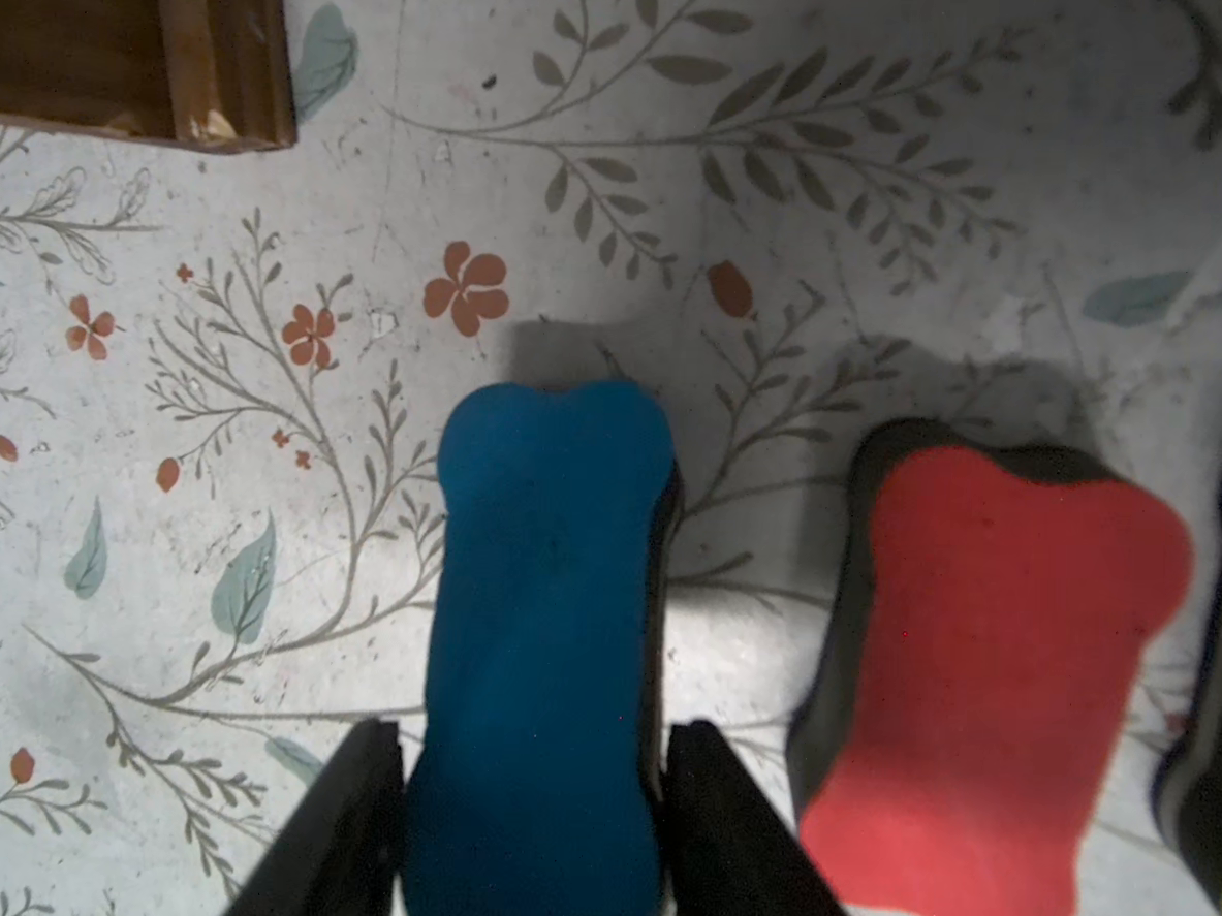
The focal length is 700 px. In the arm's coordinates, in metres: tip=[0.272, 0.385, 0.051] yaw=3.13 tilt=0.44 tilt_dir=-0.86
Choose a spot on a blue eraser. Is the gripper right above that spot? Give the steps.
Blue eraser: at (532, 847)
Where the gripper would land: (543, 757)
Gap right in the picture ≈ 0.002 m
Gap up in the picture ≈ -0.003 m
Picture right, in the arm's axes = (cos(yaw), sin(yaw)) = (cos(3.13), sin(3.13)) = (-1.000, 0.012)
Picture up, in the arm's axes = (-sin(yaw), cos(yaw)) = (-0.012, -1.000)
Move = gap right · picture right + gap up · picture up = 0.002 · (-1.000, 0.012) + (-0.003) · (-0.012, -1.000) = (-0.002, 0.003) m
Target = tip + move = (0.272, 0.385) + (-0.002, 0.003) = (0.270, 0.388) m
Distance to move = √((-0.002)² + 0.003²) = 0.004 m
Lined up (within 0.02 m)? 0.004 < 0.02, so yes
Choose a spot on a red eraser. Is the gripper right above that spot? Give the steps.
Red eraser: at (1021, 563)
Where the gripper would land: (543, 757)
Gap right in the picture ≈ 0.062 m
Gap up in the picture ≈ 0.025 m
Picture right, in the arm's axes = (cos(yaw), sin(yaw)) = (cos(3.13), sin(3.13)) = (-1.000, 0.012)
Picture up, in the arm's axes = (-sin(yaw), cos(yaw)) = (-0.012, -1.000)
Move = gap right · picture right + gap up · picture up = 0.062 · (-1.000, 0.012) + 0.025 · (-0.012, -1.000) = (-0.062, -0.024) m
Target = tip + move = (0.272, 0.385) + (-0.062, -0.024) = (0.210, 0.361) m
Distance to move = √((-0.062)² + (-0.024)²) = 0.066 m
Lined up (within 0.02 m)? 0.066 ≥ 0.02, so no
